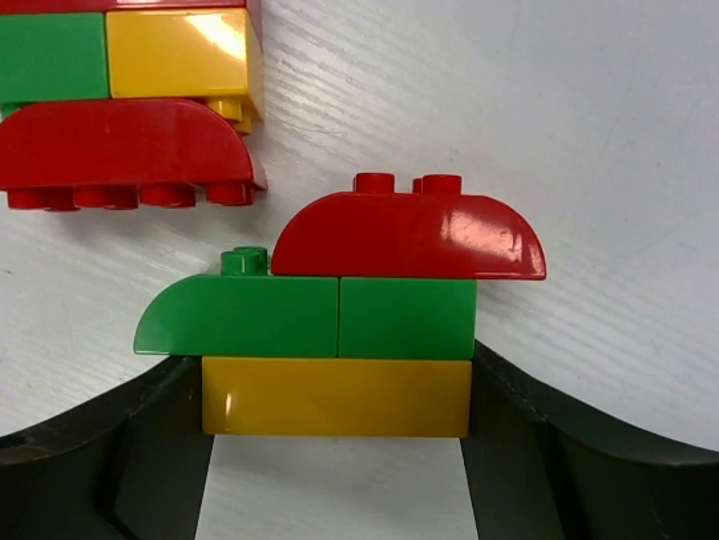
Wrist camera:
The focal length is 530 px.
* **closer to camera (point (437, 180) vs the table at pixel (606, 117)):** point (437, 180)
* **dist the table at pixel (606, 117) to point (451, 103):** 0.046 metres
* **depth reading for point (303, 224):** 0.117 metres
